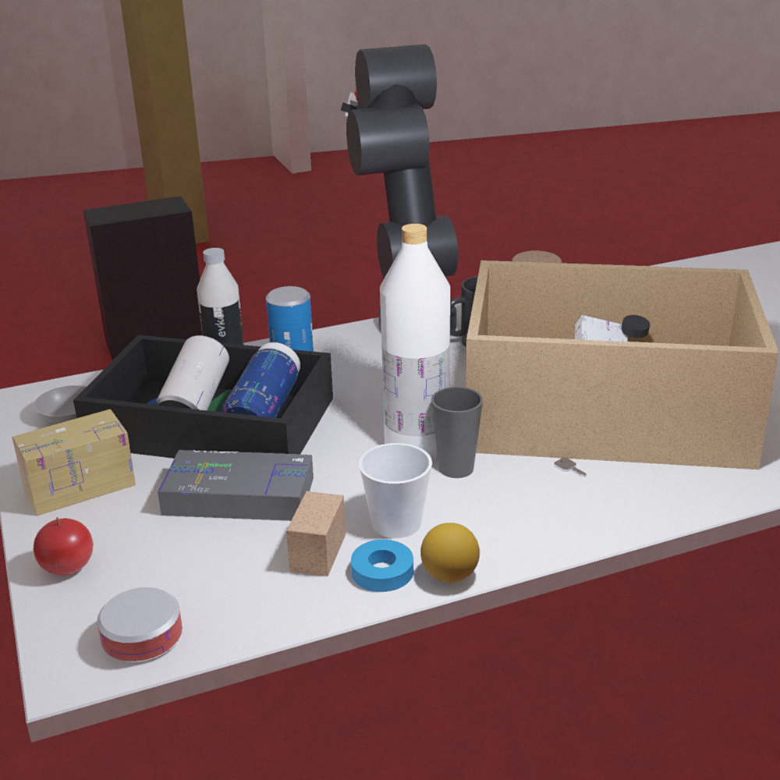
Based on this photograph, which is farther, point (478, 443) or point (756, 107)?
point (756, 107)

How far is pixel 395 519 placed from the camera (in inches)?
49.43

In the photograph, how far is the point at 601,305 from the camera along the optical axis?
157.0 centimetres

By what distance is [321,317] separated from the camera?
3.260m

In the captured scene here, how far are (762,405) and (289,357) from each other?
0.627m

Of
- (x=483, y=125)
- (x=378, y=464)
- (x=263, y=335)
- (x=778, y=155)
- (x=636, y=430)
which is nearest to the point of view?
(x=378, y=464)

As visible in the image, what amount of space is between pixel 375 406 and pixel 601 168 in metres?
3.196

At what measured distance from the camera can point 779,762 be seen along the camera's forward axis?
174.3cm

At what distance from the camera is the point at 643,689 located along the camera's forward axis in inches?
74.37

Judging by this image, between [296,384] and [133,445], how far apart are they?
254mm

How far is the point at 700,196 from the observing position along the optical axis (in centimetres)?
412.5

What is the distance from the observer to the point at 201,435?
1409 millimetres

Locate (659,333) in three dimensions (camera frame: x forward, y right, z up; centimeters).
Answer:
(157.9, 39.7, 8.3)

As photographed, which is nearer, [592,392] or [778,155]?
[592,392]

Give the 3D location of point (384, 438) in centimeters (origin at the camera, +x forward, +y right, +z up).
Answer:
(147.1, -0.8, -6.7)

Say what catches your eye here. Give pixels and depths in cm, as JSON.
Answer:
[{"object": "key", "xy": [568, 466], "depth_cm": 139.4}, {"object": "can", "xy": [195, 374], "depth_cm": 143.3}]

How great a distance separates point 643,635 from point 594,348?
0.877 metres

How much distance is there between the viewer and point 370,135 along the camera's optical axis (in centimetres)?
158.8
